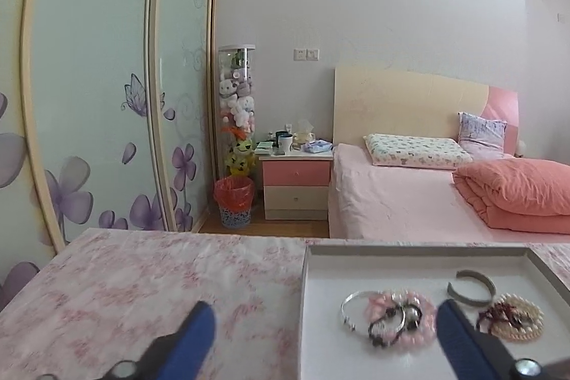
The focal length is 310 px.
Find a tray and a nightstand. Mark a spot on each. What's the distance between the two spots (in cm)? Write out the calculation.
Tray: at (342, 372), depth ~ 25.2 cm
Nightstand: at (297, 177), depth ~ 198.1 cm
Difference in the image plane ~ 46.9 cm
Depth difference = 198.1 - 25.2 = 172.9 cm
Total distance = sqrt(difference in the image plane**2 + depth difference**2) = sqrt(46.9**2 + 172.9**2) = 179.1 cm
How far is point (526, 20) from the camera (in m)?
1.775
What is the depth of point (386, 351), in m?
0.274
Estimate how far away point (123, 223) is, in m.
1.112
